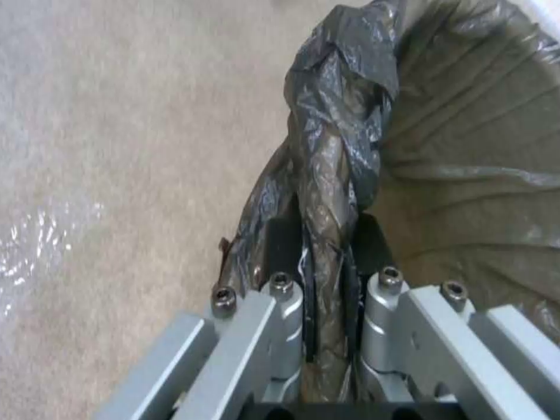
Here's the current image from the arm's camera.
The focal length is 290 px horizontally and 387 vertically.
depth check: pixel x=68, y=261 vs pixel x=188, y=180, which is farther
pixel x=188, y=180
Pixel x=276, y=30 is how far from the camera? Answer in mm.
439mm
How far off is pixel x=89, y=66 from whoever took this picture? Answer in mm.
316mm
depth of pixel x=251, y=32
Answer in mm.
419mm
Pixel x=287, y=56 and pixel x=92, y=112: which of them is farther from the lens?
pixel x=287, y=56
